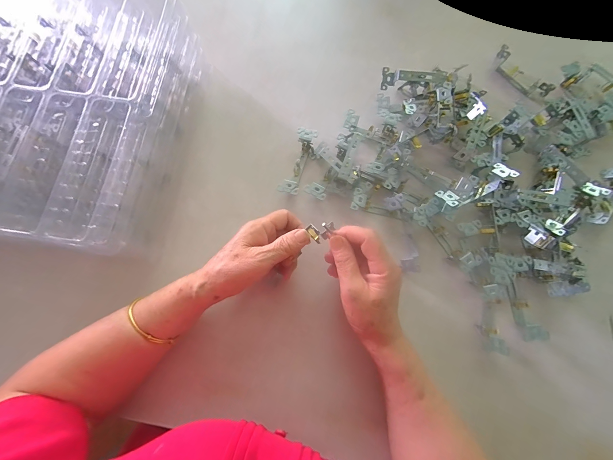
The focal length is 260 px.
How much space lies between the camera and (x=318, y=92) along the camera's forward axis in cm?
43.2

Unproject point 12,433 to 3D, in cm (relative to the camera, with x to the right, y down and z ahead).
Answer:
(-24.4, 16.9, 21.6)

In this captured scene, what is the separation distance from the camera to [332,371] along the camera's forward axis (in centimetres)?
33.1

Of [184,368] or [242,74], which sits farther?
[242,74]

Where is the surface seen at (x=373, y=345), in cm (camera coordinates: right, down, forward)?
(7.2, 12.5, 28.1)

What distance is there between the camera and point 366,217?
1.270ft

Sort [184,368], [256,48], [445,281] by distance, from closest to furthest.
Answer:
[184,368]
[445,281]
[256,48]

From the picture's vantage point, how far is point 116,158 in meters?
0.32

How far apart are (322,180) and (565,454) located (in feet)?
1.53

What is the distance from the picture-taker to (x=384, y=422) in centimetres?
30.8

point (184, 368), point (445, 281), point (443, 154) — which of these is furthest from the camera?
point (443, 154)

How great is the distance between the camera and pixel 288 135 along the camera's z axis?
418 millimetres

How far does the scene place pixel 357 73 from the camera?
440 mm

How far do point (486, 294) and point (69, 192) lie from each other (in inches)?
20.75

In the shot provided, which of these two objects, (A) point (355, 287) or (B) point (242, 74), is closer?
(A) point (355, 287)

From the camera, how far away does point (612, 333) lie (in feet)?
1.16

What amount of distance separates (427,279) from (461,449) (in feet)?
0.61

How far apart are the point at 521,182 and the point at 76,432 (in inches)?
24.44

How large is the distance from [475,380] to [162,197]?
0.50 m

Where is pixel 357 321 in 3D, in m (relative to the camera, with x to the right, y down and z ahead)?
(0.055, 0.098, 0.279)

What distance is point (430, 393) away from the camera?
0.904 ft

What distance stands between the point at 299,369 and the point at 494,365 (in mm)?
247

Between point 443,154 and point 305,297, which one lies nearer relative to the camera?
point 305,297
